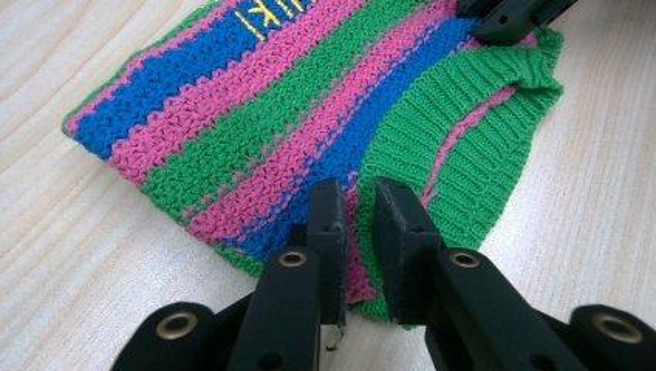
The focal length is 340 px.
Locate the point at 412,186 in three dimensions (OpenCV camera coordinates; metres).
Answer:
(0.025, 0.000, 0.100)

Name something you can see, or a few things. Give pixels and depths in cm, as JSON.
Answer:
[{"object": "striped knit", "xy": [310, 116], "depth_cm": 10.2}]

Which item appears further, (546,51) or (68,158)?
(546,51)

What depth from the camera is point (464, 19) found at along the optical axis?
0.140 meters

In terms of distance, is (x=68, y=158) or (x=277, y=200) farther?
(x=68, y=158)

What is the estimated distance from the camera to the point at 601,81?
0.150m

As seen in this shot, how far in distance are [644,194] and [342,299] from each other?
13.4cm

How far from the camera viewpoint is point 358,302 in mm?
92

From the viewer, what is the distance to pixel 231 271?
113 millimetres

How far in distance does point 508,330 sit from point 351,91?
0.080 metres

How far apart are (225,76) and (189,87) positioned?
0.036ft

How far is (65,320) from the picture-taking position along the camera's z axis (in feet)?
0.343

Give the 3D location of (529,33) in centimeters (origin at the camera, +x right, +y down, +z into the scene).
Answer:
(8.7, -6.6, 14.4)

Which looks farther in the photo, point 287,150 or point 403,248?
point 287,150

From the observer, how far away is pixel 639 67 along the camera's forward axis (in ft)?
0.505

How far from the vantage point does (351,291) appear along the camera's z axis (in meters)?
0.089

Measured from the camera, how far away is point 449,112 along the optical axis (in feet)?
0.413

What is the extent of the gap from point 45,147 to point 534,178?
0.187 m
